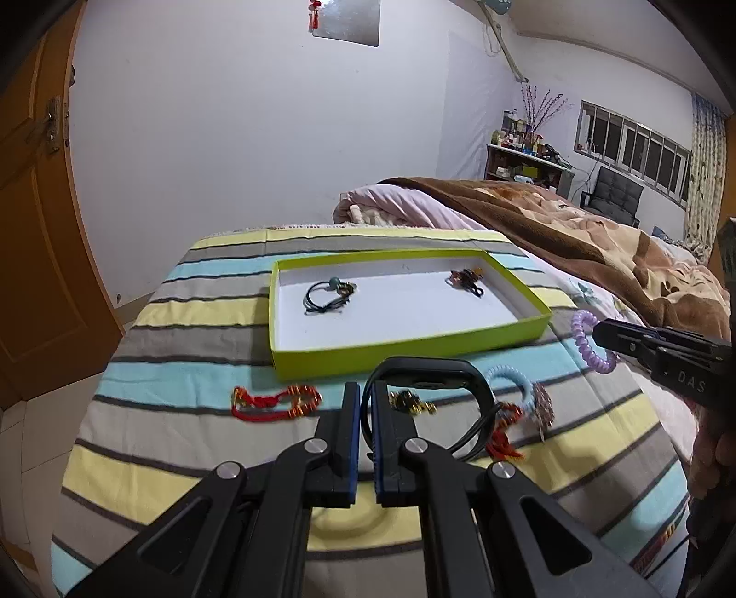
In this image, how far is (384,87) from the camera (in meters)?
1.163

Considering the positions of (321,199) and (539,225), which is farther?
(321,199)

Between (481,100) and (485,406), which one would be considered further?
(481,100)

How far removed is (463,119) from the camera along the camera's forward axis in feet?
5.335

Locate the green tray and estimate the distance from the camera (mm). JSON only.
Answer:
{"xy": [405, 343], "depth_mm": 214}

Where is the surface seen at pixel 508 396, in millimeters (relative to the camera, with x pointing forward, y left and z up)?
(213, -124, -68)

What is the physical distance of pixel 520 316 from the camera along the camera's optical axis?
0.985ft

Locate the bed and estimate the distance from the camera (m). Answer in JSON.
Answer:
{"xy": [183, 368], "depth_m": 0.212}

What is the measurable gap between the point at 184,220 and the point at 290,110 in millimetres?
675

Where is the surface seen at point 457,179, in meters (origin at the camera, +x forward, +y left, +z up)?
(1.943, -0.728, 1.072)

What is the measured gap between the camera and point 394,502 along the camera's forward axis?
2.41 inches

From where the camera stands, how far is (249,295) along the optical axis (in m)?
0.306

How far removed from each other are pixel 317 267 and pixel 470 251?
207 mm

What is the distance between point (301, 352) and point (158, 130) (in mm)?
1170

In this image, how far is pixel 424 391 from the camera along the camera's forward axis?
0.218 metres

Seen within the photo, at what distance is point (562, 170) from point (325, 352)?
2403 millimetres

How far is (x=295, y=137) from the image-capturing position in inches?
42.65

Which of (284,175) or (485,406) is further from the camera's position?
(284,175)

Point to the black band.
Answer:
(427, 373)

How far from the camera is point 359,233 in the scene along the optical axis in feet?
1.473
